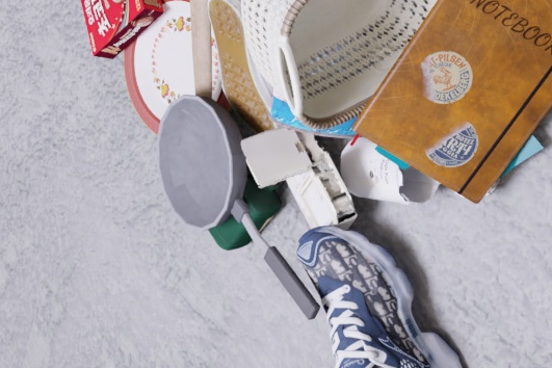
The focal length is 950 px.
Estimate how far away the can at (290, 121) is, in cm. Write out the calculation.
Edges: (269, 109), (353, 128)
Real size ~ 10.3 cm
Size in pixels = sqrt((353 - 269)**2 + (128 - 109)**2) = 86 px
Depth = focal length * real size / size in pixels = 950 * 10.3 / 86 = 113.8 cm
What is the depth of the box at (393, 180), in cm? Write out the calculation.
Edges: (341, 151), (426, 202)
Real size ~ 11.4 cm
Size in pixels = sqrt((426 - 341)**2 + (202 - 151)**2) = 99 px
Depth = focal length * real size / size in pixels = 950 * 11.4 / 99 = 109.4 cm
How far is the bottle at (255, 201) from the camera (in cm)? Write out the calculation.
Edges: (274, 186), (225, 250)
Real size ~ 10.7 cm
Size in pixels = sqrt((274 - 225)**2 + (250 - 186)**2) = 81 px
Depth = focal length * real size / size in pixels = 950 * 10.7 / 81 = 125.5 cm
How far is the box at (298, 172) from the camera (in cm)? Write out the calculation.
Edges: (269, 130), (326, 225)
Real size ~ 13.5 cm
Size in pixels = sqrt((326 - 269)**2 + (225 - 130)**2) = 111 px
Depth = focal length * real size / size in pixels = 950 * 13.5 / 111 = 115.5 cm
